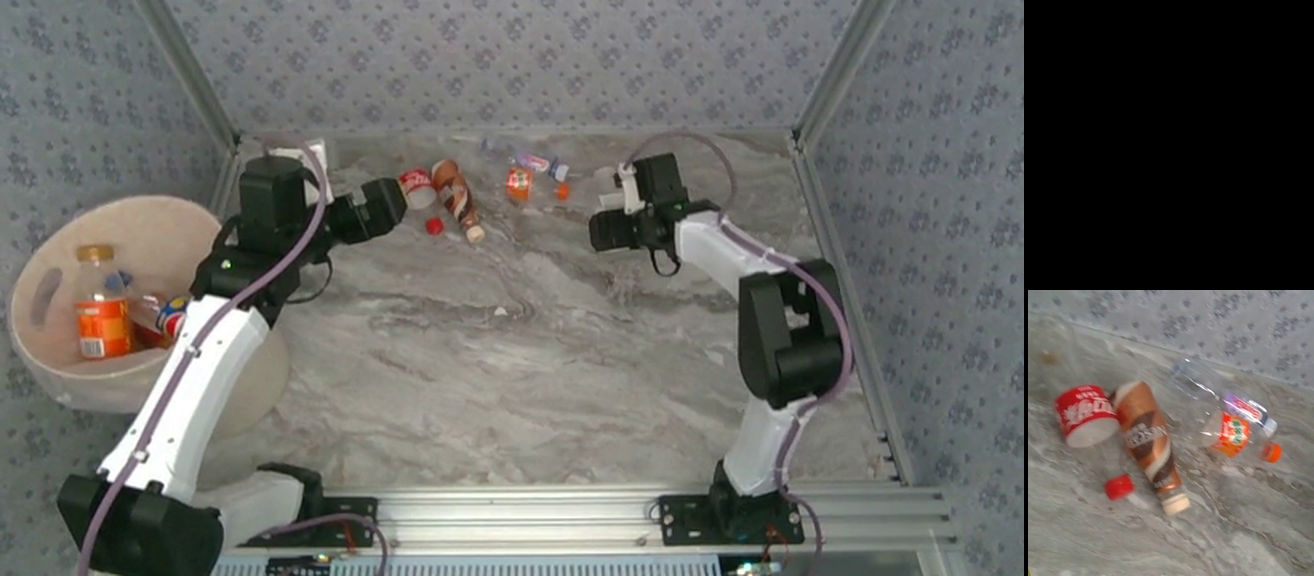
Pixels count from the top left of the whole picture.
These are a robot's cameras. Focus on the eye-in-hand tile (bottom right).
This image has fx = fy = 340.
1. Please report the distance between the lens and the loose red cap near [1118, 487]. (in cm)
36.4 cm.
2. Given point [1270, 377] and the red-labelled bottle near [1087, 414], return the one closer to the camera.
The red-labelled bottle near [1087, 414].
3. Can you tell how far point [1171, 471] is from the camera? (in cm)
40.3 cm.
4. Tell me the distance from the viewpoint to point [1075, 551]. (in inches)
13.9 in.
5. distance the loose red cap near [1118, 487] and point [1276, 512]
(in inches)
9.8 in.
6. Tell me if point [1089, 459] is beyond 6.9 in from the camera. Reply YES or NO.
YES.
